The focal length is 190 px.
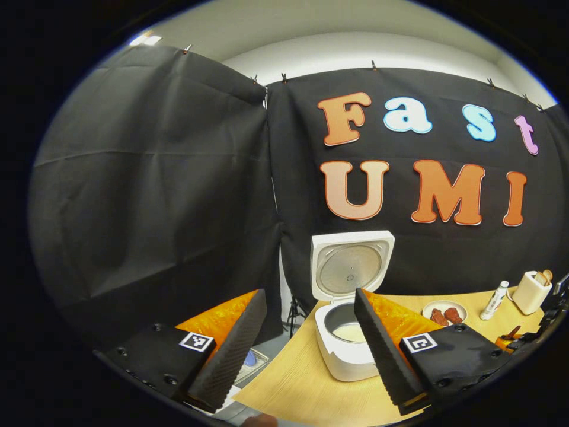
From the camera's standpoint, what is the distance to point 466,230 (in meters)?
0.542

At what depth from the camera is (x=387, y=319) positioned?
0.084 metres

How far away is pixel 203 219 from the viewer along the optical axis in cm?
63.8

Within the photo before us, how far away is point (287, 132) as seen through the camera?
93.3 centimetres

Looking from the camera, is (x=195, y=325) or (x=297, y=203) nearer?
(x=195, y=325)

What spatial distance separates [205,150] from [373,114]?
75.4 cm

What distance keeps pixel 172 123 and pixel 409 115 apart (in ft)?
3.201

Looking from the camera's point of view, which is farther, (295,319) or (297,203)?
(295,319)

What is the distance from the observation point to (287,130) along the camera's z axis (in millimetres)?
933

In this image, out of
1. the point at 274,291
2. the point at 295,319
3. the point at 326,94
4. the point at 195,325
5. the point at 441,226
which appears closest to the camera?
the point at 195,325

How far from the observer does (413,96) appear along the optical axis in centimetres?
57.5

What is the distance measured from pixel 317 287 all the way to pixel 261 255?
0.490 m

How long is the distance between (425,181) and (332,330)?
0.747 m

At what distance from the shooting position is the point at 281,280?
1.164 metres

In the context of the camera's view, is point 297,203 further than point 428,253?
Yes

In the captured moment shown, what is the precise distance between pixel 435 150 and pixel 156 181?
1066 millimetres

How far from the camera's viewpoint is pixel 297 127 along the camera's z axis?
91.5 centimetres

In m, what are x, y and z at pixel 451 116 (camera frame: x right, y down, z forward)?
(0.738, -0.522, 0.495)

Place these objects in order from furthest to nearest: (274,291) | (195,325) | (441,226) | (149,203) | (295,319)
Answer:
(295,319) > (274,291) > (441,226) > (149,203) > (195,325)

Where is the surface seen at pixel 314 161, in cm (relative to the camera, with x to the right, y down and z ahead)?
(14.2, -29.4, 89.0)

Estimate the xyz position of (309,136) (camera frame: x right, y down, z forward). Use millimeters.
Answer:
(114, -442, 882)

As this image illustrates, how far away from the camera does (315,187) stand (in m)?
0.919

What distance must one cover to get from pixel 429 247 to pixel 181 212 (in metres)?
1.001
